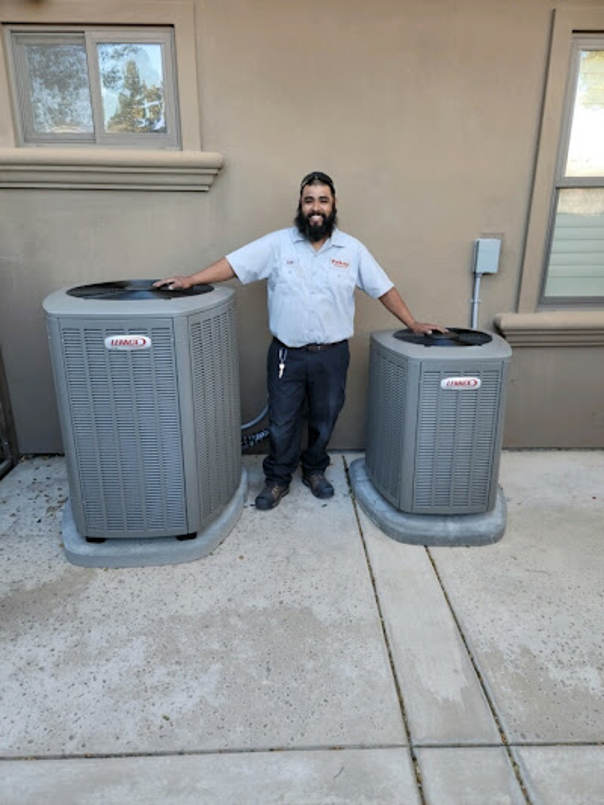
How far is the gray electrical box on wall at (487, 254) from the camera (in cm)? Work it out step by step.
Endpoints: (487, 237), (487, 275)
Real size: about 22.4 cm
Size in pixels = 275 - 237 = 38 px
Focal length: about 570 px
Distance = focal length * real size / size in pixels = 570 * 22.4 / 38 = 336.0 cm
